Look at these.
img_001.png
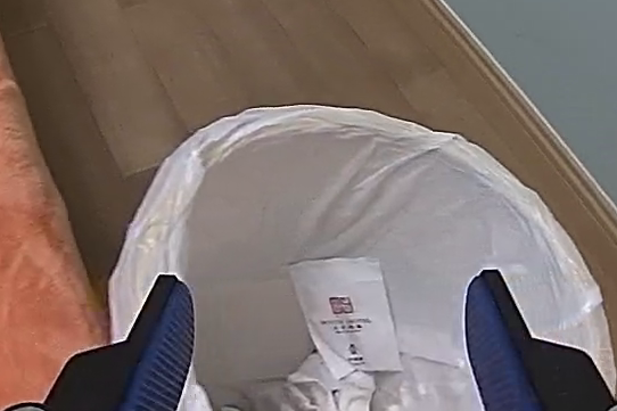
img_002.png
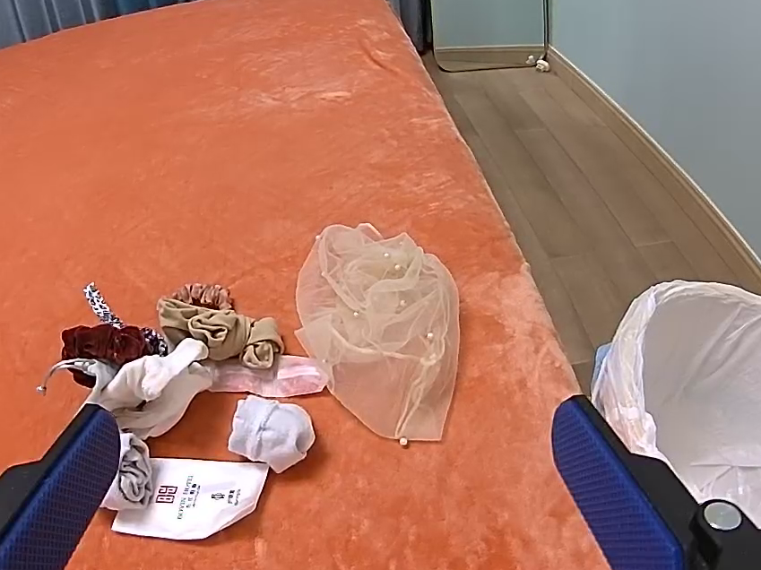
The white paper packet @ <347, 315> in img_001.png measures 0.06 m across.
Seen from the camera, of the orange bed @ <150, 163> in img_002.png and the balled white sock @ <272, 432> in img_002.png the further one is the orange bed.
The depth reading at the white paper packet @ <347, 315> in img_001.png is 0.49 m.
